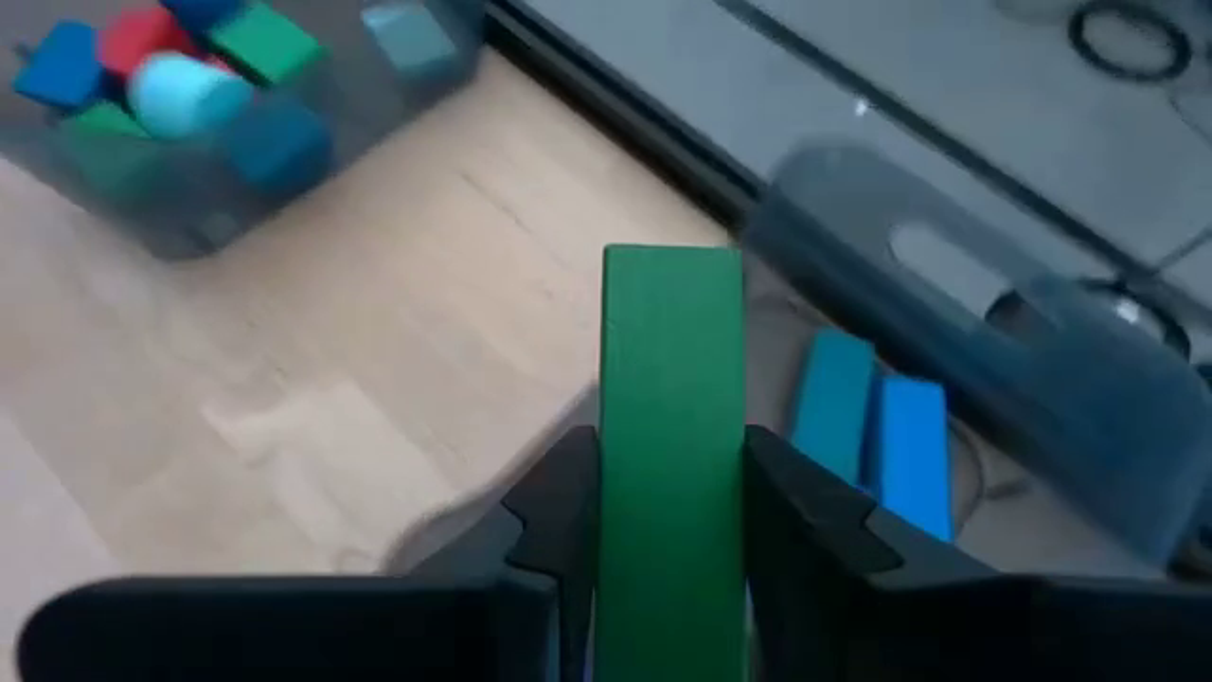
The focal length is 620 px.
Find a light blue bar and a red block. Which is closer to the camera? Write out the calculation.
Light blue bar: pixel (836, 385), depth ≈ 22.6 cm
Red block: pixel (144, 31), depth ≈ 25.4 cm
Compare the depths: 22.6 < 25.4
Answer: light blue bar
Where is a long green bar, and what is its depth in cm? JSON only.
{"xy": [671, 565], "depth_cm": 8.9}
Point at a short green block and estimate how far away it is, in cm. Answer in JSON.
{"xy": [262, 40], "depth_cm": 26.5}
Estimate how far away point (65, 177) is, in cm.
23.3
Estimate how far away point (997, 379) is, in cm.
21.8
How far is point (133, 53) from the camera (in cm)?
25.0
